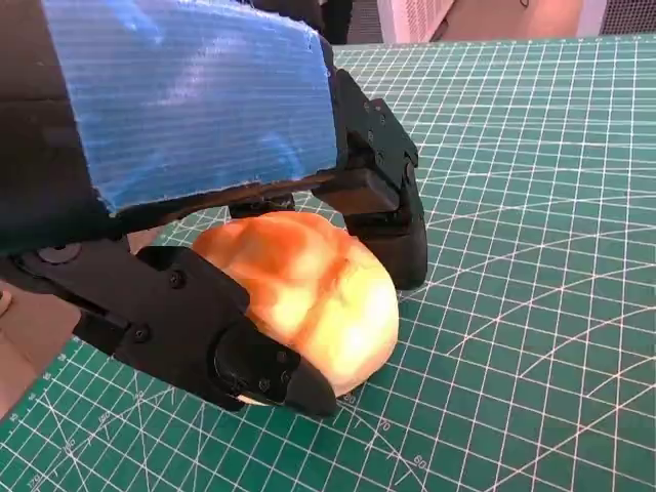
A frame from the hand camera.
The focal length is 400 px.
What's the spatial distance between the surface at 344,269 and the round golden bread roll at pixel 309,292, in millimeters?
13 mm.
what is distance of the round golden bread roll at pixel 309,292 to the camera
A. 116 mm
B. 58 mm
A. 116 mm
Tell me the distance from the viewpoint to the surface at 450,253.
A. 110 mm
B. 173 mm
B. 173 mm
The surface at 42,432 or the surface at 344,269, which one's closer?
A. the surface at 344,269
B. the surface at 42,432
A. the surface at 344,269
